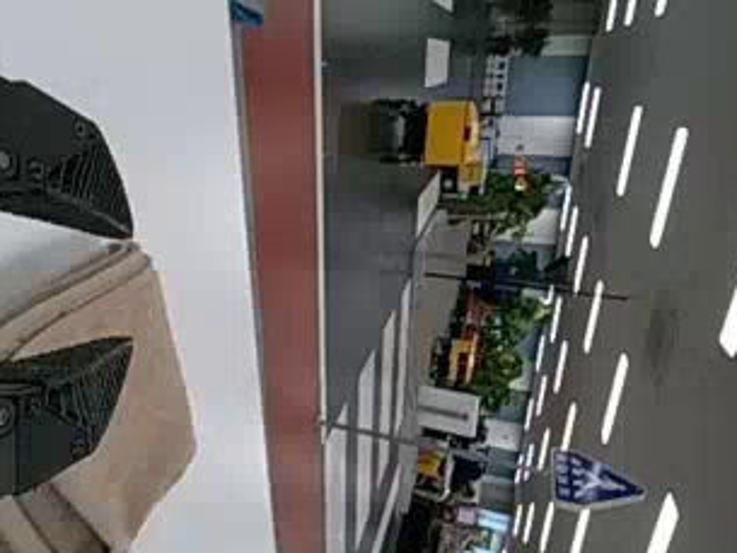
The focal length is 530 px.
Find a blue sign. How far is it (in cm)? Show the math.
Position in the image: (595, 489)
Endpoints: (552, 480), (629, 480)
Size in pixels = 629 - 552 = 77 px
Physical size ~ 44.6 cm
Distance from the camera = focal length * physical size / size in pixels = 530 * 44.6 / 77 = 307.0 cm
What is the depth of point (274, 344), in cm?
285.9
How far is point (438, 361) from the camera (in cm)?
974.3
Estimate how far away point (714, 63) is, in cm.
478.0
